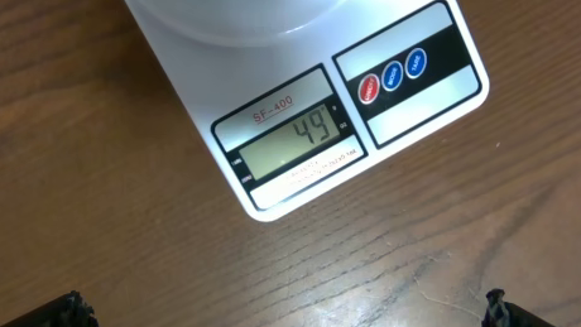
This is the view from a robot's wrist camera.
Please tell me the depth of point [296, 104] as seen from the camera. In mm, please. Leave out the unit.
217
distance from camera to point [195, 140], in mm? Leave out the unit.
236
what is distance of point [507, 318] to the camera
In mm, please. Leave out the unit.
87
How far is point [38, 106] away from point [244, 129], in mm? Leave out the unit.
120
